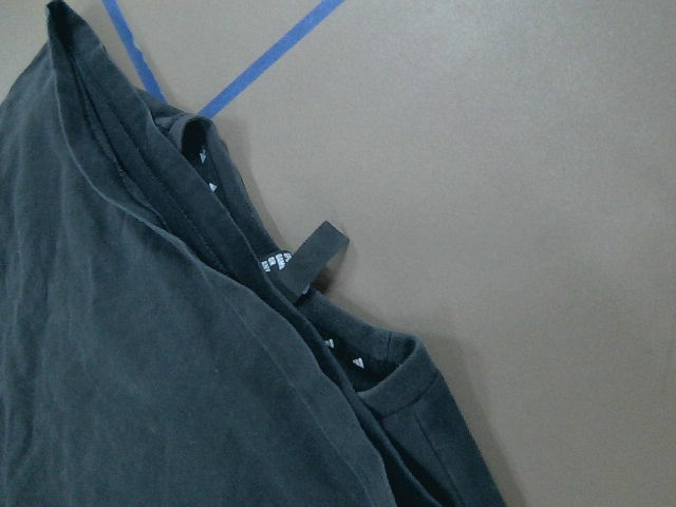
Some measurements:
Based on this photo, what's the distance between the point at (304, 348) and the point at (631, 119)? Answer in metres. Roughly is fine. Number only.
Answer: 0.17
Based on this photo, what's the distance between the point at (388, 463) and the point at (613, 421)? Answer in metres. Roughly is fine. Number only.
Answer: 0.09
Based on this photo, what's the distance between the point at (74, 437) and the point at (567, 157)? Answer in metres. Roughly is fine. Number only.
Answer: 0.32
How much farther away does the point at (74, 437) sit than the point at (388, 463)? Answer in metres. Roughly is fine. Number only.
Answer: 0.09
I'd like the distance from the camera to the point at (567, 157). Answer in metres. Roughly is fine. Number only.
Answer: 0.21
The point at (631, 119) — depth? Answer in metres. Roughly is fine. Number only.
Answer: 0.20
